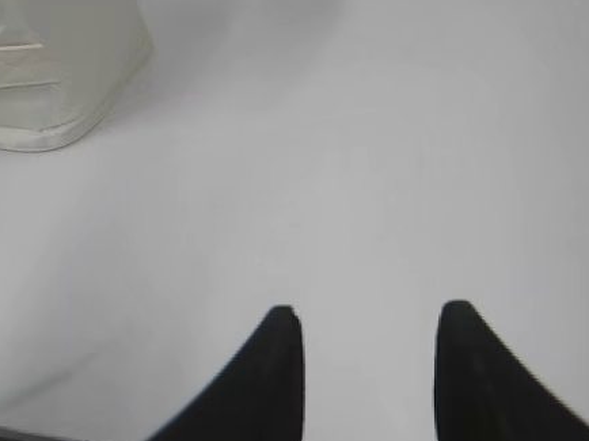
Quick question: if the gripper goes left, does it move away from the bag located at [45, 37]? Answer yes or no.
No.
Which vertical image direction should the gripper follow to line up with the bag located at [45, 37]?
Up.
